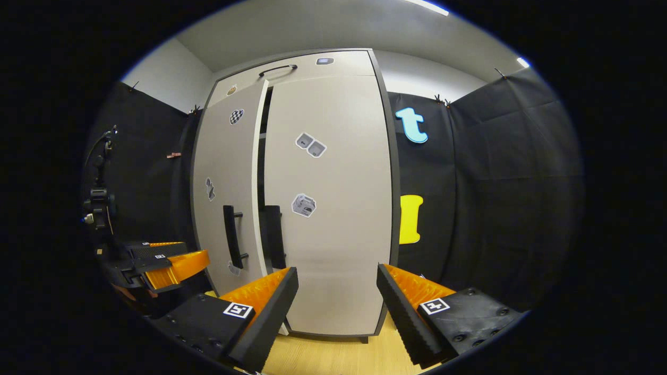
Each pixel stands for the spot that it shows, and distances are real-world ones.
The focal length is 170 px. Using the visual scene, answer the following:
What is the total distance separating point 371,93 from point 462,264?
3.742 feet

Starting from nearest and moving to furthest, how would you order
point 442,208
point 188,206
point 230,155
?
1. point 230,155
2. point 188,206
3. point 442,208

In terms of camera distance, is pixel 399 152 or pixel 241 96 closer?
pixel 241 96

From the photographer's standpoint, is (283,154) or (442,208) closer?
(283,154)

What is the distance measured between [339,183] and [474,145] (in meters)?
0.986

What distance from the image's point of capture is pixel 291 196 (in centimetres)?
28.2

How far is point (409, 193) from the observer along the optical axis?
91.8 cm

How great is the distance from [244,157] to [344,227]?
213mm

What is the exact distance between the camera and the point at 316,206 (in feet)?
0.924

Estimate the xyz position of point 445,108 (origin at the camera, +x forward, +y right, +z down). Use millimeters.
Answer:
(945, 843, -682)

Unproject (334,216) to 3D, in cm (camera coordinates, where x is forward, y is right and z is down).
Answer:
(28.1, 0.2, 5.6)

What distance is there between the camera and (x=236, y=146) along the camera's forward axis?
0.251 m

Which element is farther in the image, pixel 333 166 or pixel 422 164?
pixel 422 164

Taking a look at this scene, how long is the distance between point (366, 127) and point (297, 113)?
0.437 feet

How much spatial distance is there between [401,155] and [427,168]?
0.196 metres

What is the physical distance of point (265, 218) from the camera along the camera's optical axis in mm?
267

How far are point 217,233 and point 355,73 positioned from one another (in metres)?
0.506

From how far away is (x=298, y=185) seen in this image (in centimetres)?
28.3

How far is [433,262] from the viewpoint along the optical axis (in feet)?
2.928

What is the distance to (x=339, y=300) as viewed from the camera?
276 millimetres

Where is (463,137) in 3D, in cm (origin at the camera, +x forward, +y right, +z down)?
(82.0, 83.8, -37.7)

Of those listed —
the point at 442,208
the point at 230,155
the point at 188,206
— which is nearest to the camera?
the point at 230,155

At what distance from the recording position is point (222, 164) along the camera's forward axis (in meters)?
0.267
